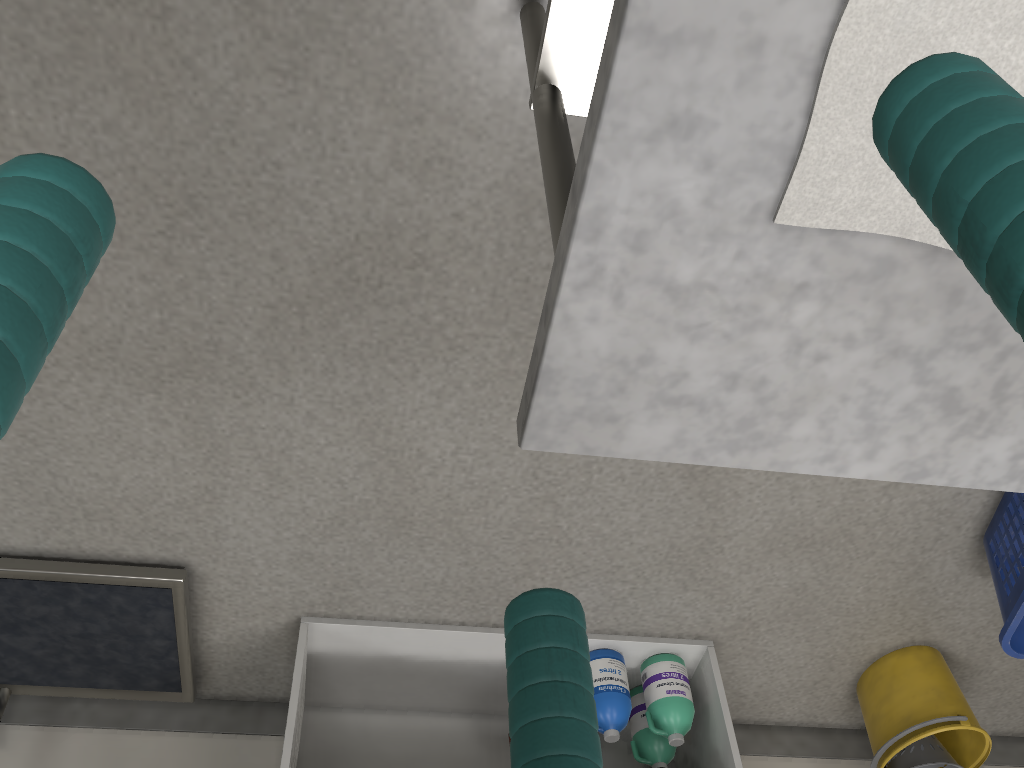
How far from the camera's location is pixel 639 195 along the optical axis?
67.5cm

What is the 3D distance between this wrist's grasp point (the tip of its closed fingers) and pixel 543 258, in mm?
1668

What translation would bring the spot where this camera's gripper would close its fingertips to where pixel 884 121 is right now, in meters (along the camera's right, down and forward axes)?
(0.041, -0.023, -0.025)

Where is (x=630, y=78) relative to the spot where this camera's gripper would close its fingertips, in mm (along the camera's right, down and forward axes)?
(76, -191, 489)

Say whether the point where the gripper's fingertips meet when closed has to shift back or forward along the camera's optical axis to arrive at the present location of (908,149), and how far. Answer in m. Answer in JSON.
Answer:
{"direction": "back", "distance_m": 0.030}

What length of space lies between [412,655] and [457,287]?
1186 millimetres

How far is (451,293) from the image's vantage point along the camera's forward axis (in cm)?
182.3

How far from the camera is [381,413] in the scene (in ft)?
6.613

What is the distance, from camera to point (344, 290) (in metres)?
1.807

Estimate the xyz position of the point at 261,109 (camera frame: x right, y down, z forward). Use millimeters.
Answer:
(-407, -446, 1566)

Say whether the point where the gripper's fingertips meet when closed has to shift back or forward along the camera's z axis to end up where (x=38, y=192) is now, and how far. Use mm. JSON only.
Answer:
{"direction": "back", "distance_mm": 29}

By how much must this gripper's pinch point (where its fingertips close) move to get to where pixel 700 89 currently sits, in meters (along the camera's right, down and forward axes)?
(0.123, -0.186, 0.496)

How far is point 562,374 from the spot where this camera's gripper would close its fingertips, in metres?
0.652

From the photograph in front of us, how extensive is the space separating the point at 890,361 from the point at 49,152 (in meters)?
1.395

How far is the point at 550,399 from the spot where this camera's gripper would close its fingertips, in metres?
0.669

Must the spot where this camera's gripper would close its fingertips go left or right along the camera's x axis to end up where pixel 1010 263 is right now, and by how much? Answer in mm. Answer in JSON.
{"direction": "right", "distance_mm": 43}

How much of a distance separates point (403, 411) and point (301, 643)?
76.4cm

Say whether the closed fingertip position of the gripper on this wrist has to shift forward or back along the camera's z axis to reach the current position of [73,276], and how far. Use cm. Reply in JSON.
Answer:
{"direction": "back", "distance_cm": 3.0}

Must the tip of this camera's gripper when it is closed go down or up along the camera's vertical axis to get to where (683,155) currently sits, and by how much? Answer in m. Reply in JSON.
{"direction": "up", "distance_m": 0.151}

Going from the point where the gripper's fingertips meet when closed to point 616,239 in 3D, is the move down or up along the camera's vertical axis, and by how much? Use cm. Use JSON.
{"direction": "up", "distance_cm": 10.0}
